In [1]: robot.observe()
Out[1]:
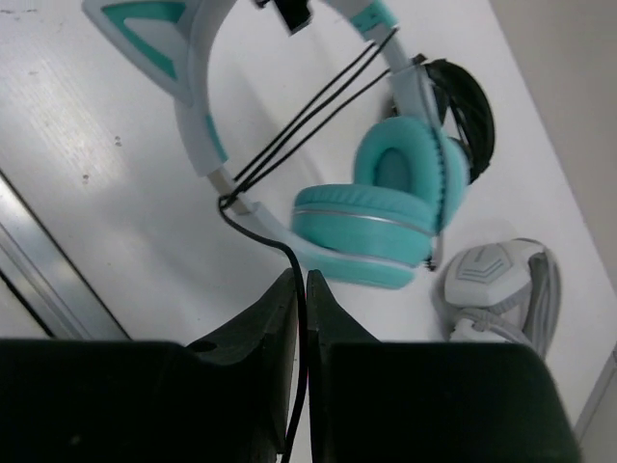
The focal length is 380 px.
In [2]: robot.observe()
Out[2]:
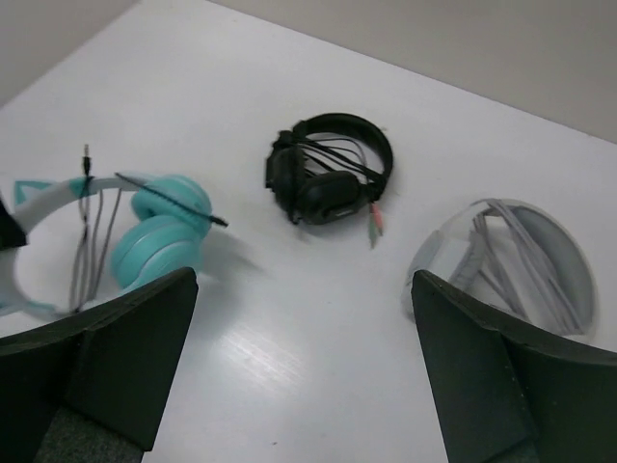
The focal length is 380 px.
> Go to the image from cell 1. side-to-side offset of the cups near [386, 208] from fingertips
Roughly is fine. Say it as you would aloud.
Right forty-four millimetres.
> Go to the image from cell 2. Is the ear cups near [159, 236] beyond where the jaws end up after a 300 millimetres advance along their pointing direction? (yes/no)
No.
